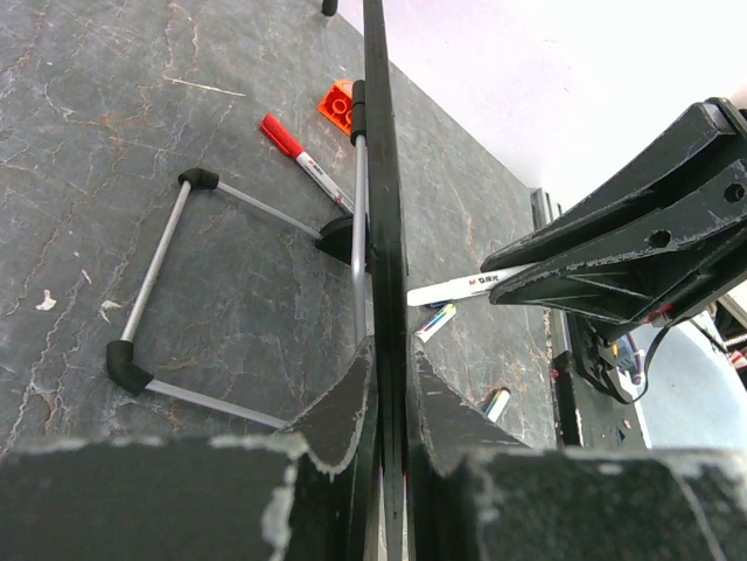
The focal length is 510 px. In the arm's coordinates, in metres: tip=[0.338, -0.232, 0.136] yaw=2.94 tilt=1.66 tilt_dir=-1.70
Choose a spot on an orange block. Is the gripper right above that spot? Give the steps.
Orange block: pixel (336, 104)
Spot straight below the gripper: (222, 496)
Error right in the picture ≈ 0.010 m
Error up in the picture ≈ 0.374 m
Picture right, in the arm's axes = (cos(yaw), sin(yaw)) = (cos(2.94), sin(2.94)) = (-0.980, 0.200)
Picture up, in the arm's axes = (-sin(yaw), cos(yaw)) = (-0.200, -0.980)
Move = error right × picture right + error up × picture up = 0.010 × (-0.980, 0.200) + 0.374 × (-0.200, -0.980) = (-0.085, -0.365) m
Goal = tip + move = (0.338, -0.232) + (-0.085, -0.365) = (0.253, -0.597) m
Distance to move = √((-0.085)² + (-0.365)²) = 0.375 m
Lined up (within 0.02 m)? 0.375 ≥ 0.02, so no
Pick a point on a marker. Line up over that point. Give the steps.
Marker: pixel (271, 127)
Spot straight below the gripper: (222, 496)
Error right in the picture ≈ -0.038 m, after correcting for the viewing angle (in raw pixels, the point is right of the landing spot)
Error up in the picture ≈ 0.279 m
Picture right, in the arm's axes = (cos(yaw), sin(yaw)) = (cos(2.94), sin(2.94)) = (-0.980, 0.200)
Picture up, in the arm's axes = (-sin(yaw), cos(yaw)) = (-0.200, -0.980)
Move = error right × picture right + error up × picture up = -0.038 × (-0.980, 0.200) + 0.279 × (-0.200, -0.980) = (-0.019, -0.281) m
Goal = tip + move = (0.338, -0.232) + (-0.019, -0.281) = (0.319, -0.513) m
Distance to move = √((-0.019)² + (-0.281)²) = 0.282 m
Lined up before moving (within 0.02 m)? 0.282 ≥ 0.02, so no
